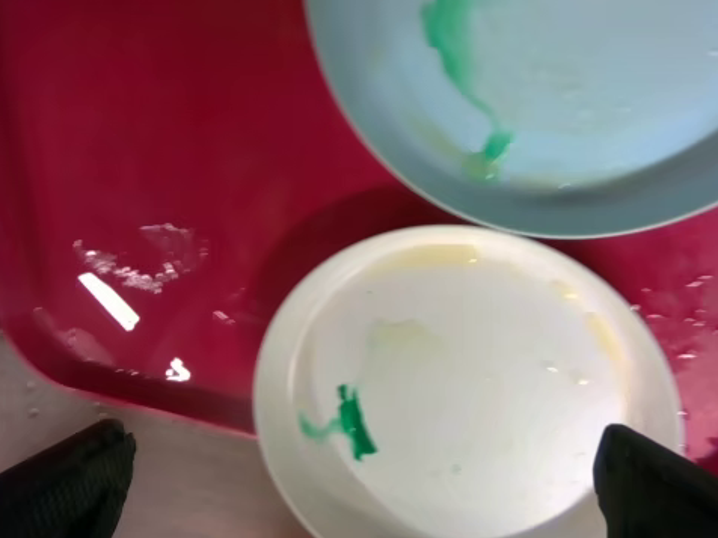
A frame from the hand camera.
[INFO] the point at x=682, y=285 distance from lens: 19.8 cm
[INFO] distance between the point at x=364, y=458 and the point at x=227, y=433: 9.1 cm
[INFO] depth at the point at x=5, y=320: 29.4 cm
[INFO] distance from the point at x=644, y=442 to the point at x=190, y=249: 22.6 cm
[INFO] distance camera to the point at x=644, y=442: 8.2 cm
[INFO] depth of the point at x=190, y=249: 25.8 cm
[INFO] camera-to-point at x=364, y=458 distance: 25.6 cm
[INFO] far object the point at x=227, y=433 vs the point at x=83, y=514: The point at x=227, y=433
